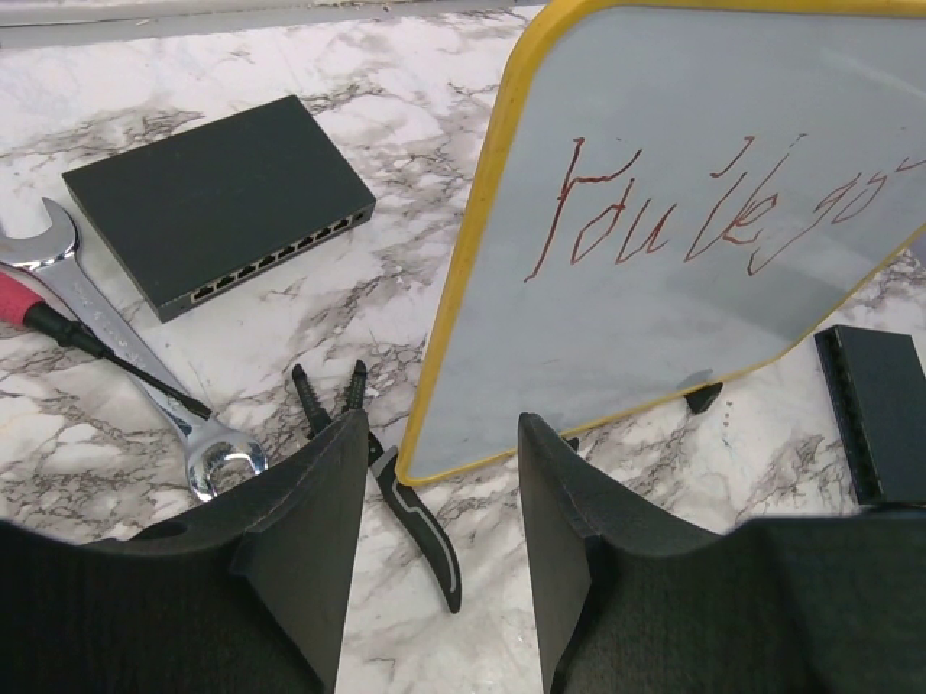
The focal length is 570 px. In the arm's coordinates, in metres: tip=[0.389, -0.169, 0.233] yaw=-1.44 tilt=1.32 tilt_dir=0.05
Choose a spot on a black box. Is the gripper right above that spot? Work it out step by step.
Black box: at (197, 210)
Spot straight below the gripper: (338, 529)
Error right in the picture ≈ -0.108 m
Error up in the picture ≈ 0.180 m
Picture right, in the arm's axes = (cos(yaw), sin(yaw)) = (cos(-1.44), sin(-1.44)) = (0.130, -0.991)
Picture up, in the arm's axes = (-sin(yaw), cos(yaw)) = (0.991, 0.130)
Move = error right × picture right + error up × picture up = -0.108 × (0.130, -0.991) + 0.180 × (0.991, 0.130) = (0.164, 0.130) m
Goal = tip + move = (0.389, -0.169) + (0.164, 0.130) = (0.553, -0.039) m
Distance to move = √(0.164² + 0.130²) = 0.209 m
Lined up (within 0.02 m)? 0.209 ≥ 0.02, so no
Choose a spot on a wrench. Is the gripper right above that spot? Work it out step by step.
Wrench: at (47, 256)
Spot straight below the gripper: (338, 529)
Error right in the picture ≈ -0.182 m
Error up in the picture ≈ 0.141 m
Picture right, in the arm's axes = (cos(yaw), sin(yaw)) = (cos(-1.44), sin(-1.44)) = (0.130, -0.991)
Picture up, in the arm's axes = (-sin(yaw), cos(yaw)) = (0.991, 0.130)
Move = error right × picture right + error up × picture up = -0.182 × (0.130, -0.991) + 0.141 × (0.991, 0.130) = (0.116, 0.199) m
Goal = tip + move = (0.389, -0.169) + (0.116, 0.199) = (0.505, 0.030) m
Distance to move = √(0.116² + 0.199²) = 0.230 m
Lined up (within 0.02 m)? 0.230 ≥ 0.02, so no
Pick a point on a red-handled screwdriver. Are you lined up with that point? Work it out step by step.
Red-handled screwdriver: at (23, 307)
Spot straight below the gripper: (338, 529)
Error right in the picture ≈ -0.180 m
Error up in the picture ≈ 0.102 m
Picture right, in the arm's axes = (cos(yaw), sin(yaw)) = (cos(-1.44), sin(-1.44)) = (0.130, -0.991)
Picture up, in the arm's axes = (-sin(yaw), cos(yaw)) = (0.991, 0.130)
Move = error right × picture right + error up × picture up = -0.180 × (0.130, -0.991) + 0.102 × (0.991, 0.130) = (0.078, 0.192) m
Goal = tip + move = (0.389, -0.169) + (0.078, 0.192) = (0.467, 0.023) m
Distance to move = √(0.078² + 0.192²) = 0.207 m
Lined up (within 0.02 m)? 0.207 ≥ 0.02, so no
